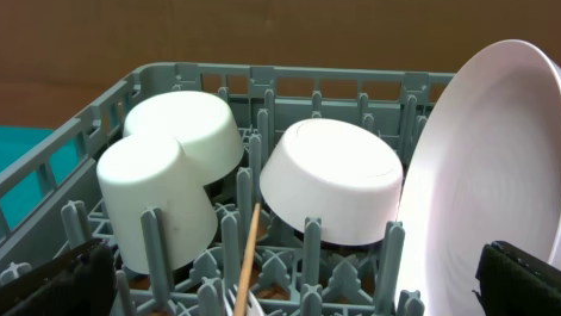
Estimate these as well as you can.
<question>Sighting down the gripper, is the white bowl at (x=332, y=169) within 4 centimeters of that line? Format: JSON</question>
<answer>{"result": false}</answer>
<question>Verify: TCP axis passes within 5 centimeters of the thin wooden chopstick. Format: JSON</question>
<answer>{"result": false}</answer>
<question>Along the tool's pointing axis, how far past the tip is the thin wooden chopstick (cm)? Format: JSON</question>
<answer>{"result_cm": 10.5}</answer>
